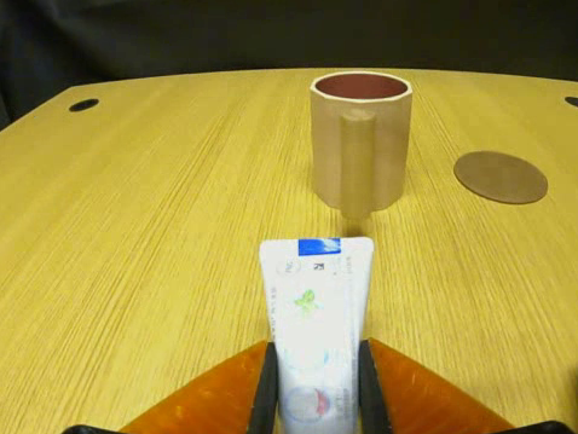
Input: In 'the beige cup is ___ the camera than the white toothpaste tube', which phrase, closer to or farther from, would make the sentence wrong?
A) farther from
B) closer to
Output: B
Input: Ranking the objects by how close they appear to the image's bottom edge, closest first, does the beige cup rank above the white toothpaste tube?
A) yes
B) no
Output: B
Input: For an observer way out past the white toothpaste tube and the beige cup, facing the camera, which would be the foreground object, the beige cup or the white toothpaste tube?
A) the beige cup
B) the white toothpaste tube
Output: A
